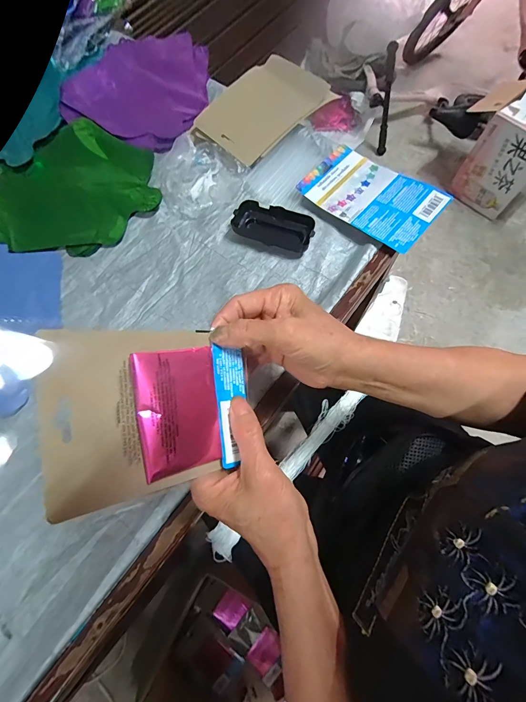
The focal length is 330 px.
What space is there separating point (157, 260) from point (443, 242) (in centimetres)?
122.5

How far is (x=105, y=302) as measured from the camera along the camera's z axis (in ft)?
1.440

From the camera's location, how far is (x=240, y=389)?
0.937 feet

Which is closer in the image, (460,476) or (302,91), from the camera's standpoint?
(460,476)

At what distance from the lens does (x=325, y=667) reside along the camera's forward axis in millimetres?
243

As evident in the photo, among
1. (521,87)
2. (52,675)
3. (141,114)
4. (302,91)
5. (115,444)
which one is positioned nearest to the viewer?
(115,444)

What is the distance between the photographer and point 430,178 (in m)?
1.404

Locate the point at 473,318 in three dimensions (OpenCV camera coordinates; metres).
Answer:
(0.758, -0.118, 1.178)

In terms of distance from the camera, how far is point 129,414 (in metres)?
0.223

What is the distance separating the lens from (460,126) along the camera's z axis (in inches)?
52.41

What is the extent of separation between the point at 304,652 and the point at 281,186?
1.744ft

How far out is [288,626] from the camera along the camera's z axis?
24.9 cm

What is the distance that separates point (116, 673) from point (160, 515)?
90.3 cm

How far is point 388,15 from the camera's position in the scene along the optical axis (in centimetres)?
130.8

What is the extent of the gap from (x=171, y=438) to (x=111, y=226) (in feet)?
1.200

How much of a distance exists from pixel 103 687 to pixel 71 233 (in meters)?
1.116

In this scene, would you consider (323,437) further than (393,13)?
No

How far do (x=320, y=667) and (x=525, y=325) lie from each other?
1.303m

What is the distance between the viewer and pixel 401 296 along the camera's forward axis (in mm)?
1025

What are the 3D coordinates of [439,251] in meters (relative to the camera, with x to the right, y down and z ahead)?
(0.685, -0.388, 1.272)

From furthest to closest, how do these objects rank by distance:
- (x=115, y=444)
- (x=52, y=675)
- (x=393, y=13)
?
1. (x=393, y=13)
2. (x=52, y=675)
3. (x=115, y=444)

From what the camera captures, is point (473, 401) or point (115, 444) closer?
point (115, 444)

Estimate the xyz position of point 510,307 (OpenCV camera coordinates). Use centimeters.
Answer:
(89.5, -15.8, 118.2)
